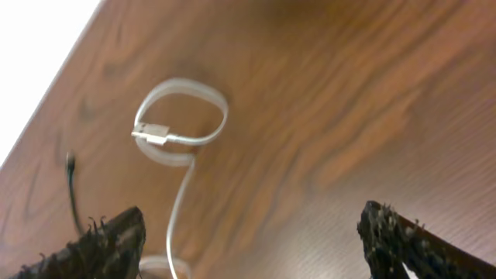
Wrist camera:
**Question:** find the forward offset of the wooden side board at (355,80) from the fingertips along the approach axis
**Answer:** Approx. 14.7 centimetres.

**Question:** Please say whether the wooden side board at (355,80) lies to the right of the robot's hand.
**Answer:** yep

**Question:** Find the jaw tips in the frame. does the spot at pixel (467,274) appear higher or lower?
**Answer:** Lower.

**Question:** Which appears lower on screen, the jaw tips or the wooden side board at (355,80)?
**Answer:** The jaw tips.

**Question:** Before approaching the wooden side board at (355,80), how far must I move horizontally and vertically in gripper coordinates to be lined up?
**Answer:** Right by 9.4 centimetres and up by 2.7 centimetres.

